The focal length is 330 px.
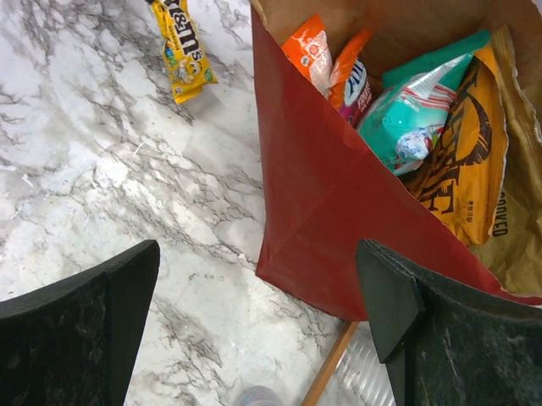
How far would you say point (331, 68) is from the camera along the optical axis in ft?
1.26

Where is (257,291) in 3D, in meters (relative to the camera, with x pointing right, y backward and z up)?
(-0.019, -0.417, -0.108)

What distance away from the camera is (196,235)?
41.9 cm

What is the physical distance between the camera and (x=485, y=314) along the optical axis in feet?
0.21

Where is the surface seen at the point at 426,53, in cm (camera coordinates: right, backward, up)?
(16.9, -36.2, 16.6)

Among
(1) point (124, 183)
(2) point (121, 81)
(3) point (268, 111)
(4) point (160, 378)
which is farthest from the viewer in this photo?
(2) point (121, 81)

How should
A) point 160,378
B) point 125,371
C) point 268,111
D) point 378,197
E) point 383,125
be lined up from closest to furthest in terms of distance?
point 125,371 < point 378,197 < point 268,111 < point 383,125 < point 160,378

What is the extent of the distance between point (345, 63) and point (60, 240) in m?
0.38

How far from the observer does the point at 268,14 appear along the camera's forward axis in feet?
1.05

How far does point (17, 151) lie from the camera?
40.1 centimetres

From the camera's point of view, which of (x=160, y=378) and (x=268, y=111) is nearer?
(x=268, y=111)

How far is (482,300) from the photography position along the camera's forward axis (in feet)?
0.26

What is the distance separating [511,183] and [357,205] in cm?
13.9

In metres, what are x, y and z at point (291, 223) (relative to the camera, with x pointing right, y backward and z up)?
(0.017, -0.299, -0.017)

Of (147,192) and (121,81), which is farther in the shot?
(121,81)

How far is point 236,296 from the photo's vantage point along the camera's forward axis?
0.41m

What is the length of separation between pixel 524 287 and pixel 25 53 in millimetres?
593

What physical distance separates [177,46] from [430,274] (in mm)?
368

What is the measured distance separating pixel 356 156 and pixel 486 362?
0.530 ft

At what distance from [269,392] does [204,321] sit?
0.363ft

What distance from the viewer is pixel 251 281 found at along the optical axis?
0.42m

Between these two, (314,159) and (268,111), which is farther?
(268,111)

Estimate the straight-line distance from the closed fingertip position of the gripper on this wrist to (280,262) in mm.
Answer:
205

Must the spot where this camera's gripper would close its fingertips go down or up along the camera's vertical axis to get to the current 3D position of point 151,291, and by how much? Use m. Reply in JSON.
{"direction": "down", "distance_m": 0.018}

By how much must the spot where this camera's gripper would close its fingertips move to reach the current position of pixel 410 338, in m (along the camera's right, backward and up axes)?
(0.046, 0.055, -0.020)

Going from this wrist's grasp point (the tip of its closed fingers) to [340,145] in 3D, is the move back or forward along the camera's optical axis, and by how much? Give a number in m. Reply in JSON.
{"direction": "forward", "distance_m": 0.068}

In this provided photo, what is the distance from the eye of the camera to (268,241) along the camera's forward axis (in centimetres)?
35.9
